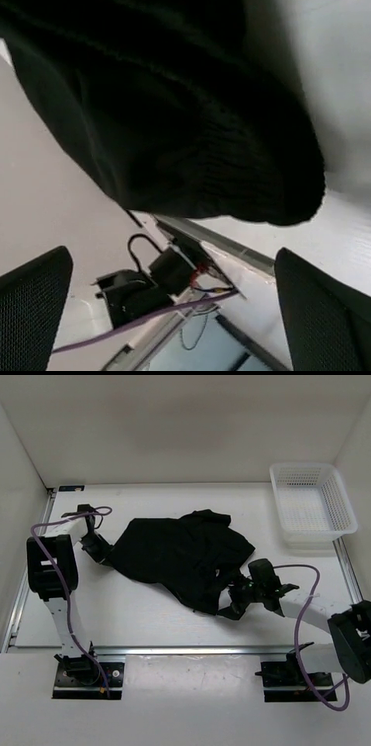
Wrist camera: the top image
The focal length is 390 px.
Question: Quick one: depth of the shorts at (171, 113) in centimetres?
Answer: 14.6

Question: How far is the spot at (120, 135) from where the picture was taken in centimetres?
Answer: 14.8

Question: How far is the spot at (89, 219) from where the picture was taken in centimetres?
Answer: 81.8

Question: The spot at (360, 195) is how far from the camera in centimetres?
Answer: 14.0

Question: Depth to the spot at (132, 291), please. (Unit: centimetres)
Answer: 51.4

